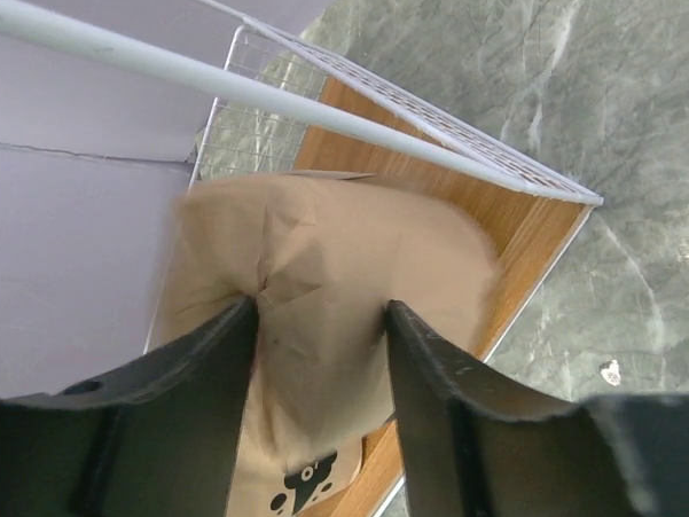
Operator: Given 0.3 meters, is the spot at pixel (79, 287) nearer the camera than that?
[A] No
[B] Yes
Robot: [A]
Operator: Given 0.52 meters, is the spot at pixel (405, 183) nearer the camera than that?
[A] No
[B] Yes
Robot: [B]
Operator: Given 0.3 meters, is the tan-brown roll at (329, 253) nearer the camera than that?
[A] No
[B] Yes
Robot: [B]
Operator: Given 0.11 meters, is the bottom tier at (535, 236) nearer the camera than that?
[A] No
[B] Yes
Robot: [A]
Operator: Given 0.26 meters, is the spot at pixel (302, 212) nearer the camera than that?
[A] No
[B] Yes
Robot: [B]
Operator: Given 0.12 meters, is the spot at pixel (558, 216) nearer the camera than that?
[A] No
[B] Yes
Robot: [A]
